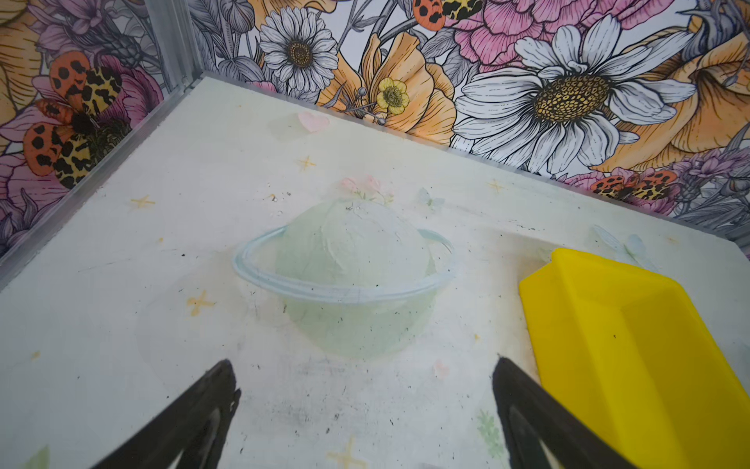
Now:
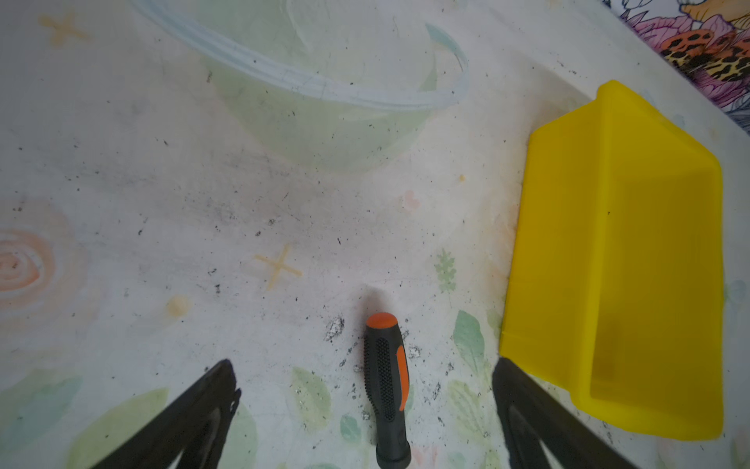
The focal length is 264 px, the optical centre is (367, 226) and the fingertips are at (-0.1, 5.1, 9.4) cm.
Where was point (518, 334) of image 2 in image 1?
out of view
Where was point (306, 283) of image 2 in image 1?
out of view
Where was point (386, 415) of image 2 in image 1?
out of view
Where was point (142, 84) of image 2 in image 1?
[243, 326]
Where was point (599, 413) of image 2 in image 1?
out of view
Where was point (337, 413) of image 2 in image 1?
out of view
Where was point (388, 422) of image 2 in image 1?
out of view
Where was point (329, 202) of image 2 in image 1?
[378, 386]
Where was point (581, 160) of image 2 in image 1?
[563, 310]
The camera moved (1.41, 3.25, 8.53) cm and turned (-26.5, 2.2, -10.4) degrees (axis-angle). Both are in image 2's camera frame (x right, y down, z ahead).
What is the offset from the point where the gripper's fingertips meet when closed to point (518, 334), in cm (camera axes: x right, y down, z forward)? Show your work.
Match in image 1: out of view, so can't triangulate
Depth ≈ 22.4 cm
Right of the camera ≈ 12.9 cm
Down from the camera ≈ 8.6 cm
From the fingertips = (right, down, depth) - fingertips = (12.9, 8.6, 22.4) - (-0.1, 5.1, 9.4) = (13.0, 3.5, 13.0) cm
Between the fingers? no
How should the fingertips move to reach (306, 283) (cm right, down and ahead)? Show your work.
Match in image 1: out of view, so can't triangulate
Depth ≈ 19.0 cm
Right of the camera ≈ -4.4 cm
Down from the camera ≈ 3.9 cm
From the fingertips = (right, down, depth) - fingertips = (-4.4, 3.9, 19.0) - (-0.1, 5.1, 9.4) = (-4.3, -1.2, 9.6) cm
Between the fingers? no
